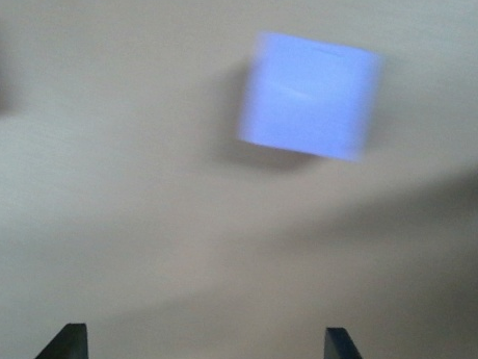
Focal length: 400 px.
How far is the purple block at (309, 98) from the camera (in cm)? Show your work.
Real span ≈ 5.8 cm
Opposite edges: (299, 151), (320, 43)
Span in pixels = sqrt((320 - 299)^2 + (151 - 43)^2) = 110 px
Depth = focal length * real span / span in pixels = 400 * 5.8 / 110 = 21.1 cm
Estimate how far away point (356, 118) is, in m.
0.217
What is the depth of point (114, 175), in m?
0.283
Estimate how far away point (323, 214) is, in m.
0.285
